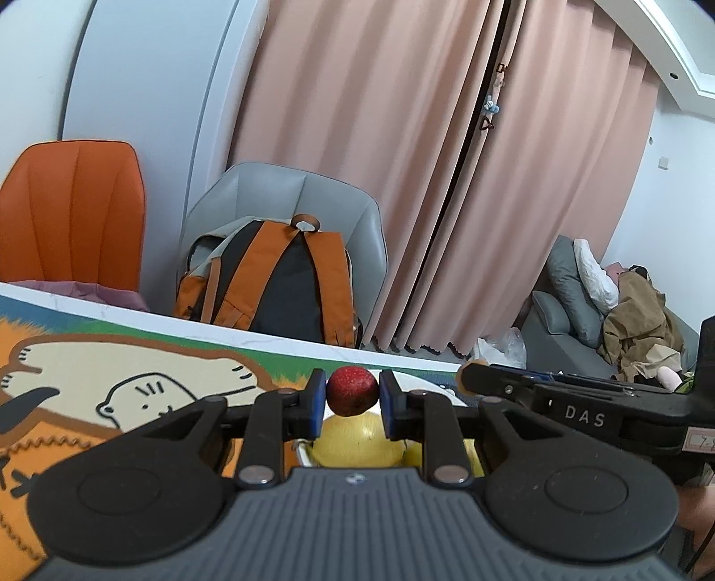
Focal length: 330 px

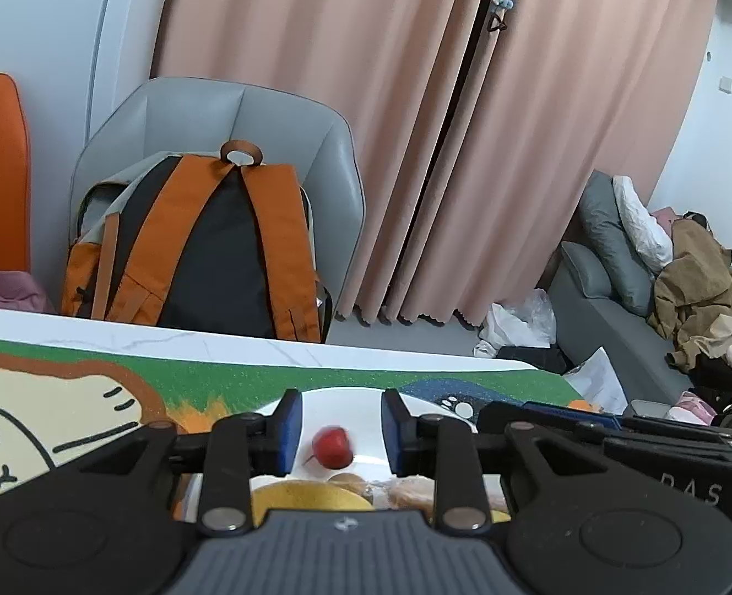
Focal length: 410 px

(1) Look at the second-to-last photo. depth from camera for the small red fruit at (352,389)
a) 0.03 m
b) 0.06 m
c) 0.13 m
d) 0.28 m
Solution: c
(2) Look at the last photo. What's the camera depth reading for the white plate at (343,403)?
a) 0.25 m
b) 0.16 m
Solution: a
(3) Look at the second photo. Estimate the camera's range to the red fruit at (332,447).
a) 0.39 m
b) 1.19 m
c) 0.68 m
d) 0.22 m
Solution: d
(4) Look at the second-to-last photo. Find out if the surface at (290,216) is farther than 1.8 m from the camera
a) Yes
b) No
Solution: b
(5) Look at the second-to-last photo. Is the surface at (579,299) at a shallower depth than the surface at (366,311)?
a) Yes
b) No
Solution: b
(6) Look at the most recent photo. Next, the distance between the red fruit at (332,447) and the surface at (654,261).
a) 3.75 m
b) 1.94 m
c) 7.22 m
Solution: b
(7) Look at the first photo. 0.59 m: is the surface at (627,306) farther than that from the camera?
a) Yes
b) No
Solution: a
